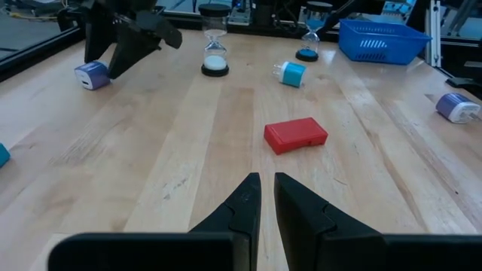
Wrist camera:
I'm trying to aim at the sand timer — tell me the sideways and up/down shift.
Left by 55 mm / up by 70 mm.

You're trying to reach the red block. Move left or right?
Right.

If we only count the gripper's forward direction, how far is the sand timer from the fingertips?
309 mm.

